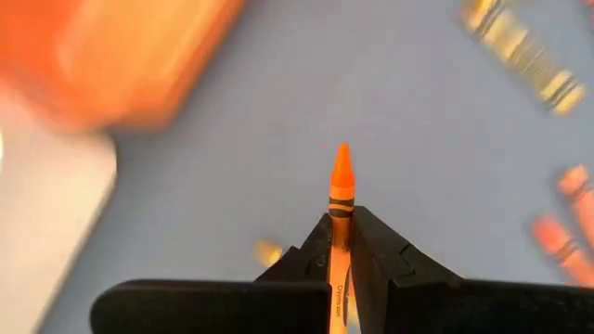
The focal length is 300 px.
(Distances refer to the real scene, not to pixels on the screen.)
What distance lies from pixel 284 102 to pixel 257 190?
5.9cm

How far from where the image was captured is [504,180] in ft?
0.613

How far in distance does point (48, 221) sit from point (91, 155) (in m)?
0.048

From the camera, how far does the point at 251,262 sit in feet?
0.607

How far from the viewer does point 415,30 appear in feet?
0.639

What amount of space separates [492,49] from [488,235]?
0.390 ft

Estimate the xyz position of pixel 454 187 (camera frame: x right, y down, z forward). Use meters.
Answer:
(0.097, 0.011, 0.187)

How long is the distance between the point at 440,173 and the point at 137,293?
0.187 meters

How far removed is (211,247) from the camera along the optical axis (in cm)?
18.6

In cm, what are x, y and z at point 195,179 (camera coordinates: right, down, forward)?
(-6.6, 0.6, 18.9)

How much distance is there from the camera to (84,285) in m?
0.185

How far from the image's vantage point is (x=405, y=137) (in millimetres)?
190

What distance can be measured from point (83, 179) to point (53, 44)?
85mm

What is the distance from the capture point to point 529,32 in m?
0.194

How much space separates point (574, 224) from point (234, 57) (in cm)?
23.8

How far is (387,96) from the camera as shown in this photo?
19.2cm

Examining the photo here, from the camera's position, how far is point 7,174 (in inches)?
7.34

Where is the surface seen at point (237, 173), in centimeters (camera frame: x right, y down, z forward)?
(-3.9, 0.3, 18.9)
